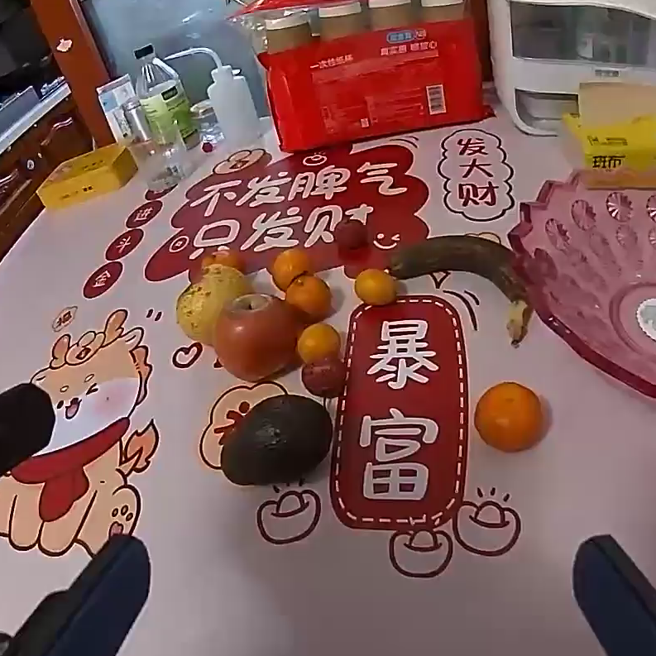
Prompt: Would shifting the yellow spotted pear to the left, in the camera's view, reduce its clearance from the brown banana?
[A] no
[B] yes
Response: A

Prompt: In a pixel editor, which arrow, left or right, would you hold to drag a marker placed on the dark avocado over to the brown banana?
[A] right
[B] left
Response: A

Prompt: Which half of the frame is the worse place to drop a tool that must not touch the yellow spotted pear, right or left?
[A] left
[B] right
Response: A

